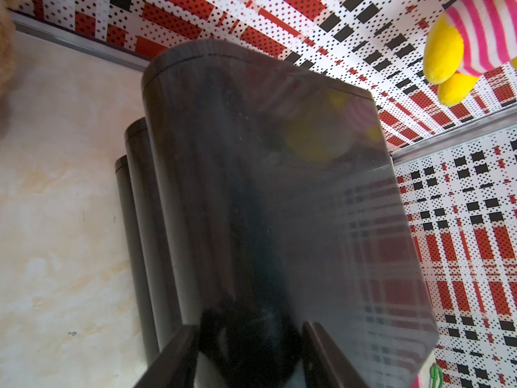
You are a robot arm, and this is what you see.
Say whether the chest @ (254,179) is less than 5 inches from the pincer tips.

yes

